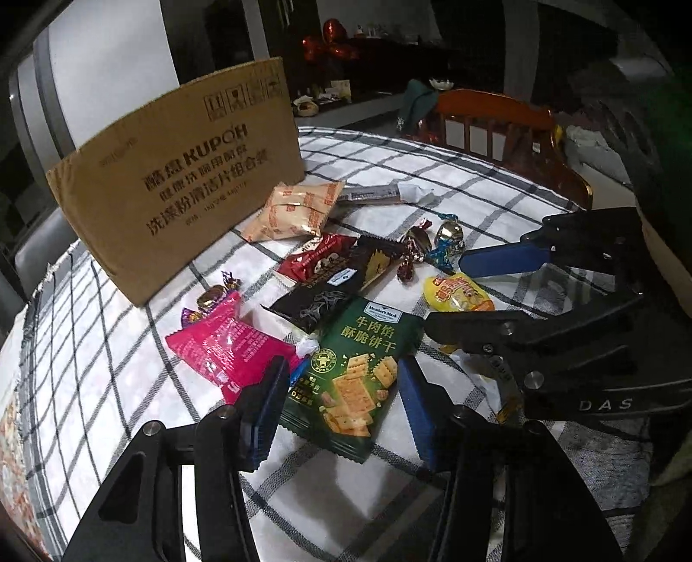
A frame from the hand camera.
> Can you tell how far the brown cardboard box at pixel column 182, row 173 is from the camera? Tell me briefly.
17.0 centimetres.
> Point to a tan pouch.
column 294, row 212
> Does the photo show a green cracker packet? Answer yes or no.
yes
